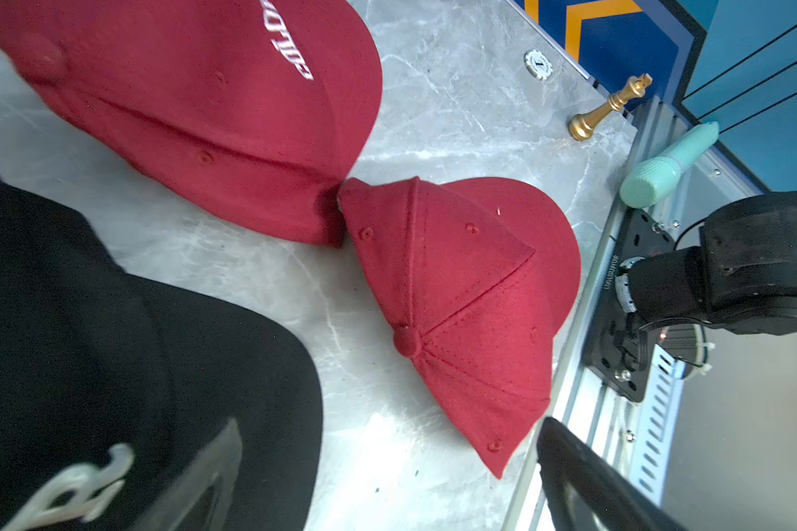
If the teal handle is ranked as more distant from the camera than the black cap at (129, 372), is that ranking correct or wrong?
Correct.
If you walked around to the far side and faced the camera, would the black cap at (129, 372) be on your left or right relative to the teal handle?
Right.
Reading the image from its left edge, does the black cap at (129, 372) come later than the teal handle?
No.
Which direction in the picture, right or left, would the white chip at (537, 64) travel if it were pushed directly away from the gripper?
Right.
